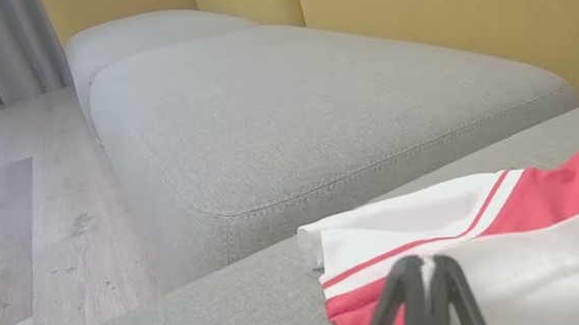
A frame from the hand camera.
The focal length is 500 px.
[request] What distance is there between the surface at (244, 12) and the surface at (552, 176)?
A. 911 millimeters B. 1296 millimeters C. 1845 millimeters D. 2625 millimeters
[reply] C. 1845 millimeters
[request] Guess how far the surface at (354, 179) is from the lens.
A. 520 millimeters B. 243 millimeters
[reply] A. 520 millimeters
[request] How far into the scene is the surface at (552, 176), counting from the camera?
A. 281 millimeters B. 151 millimeters C. 82 millimeters
[reply] A. 281 millimeters
